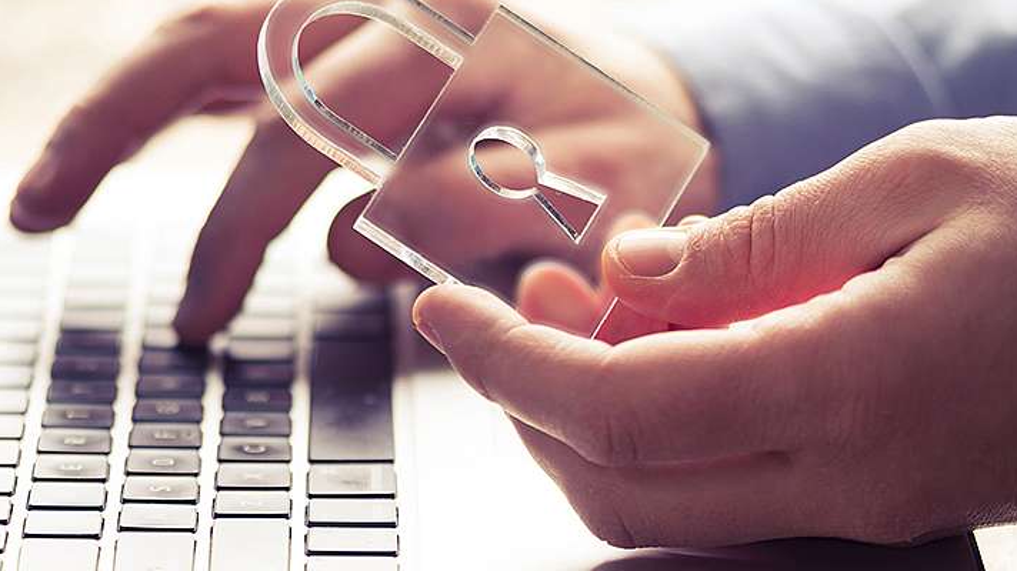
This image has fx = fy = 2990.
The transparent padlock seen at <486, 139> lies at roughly 28 inches from the camera.
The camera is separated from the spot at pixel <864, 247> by 25 inches.
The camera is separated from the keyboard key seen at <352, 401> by 27 inches.
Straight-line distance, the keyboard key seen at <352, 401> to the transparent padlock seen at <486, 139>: 3 inches.
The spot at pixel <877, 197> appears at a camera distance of 25 inches.
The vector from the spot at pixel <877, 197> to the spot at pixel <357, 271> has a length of 6 inches.
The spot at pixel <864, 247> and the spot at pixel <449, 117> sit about 4 inches from each other.
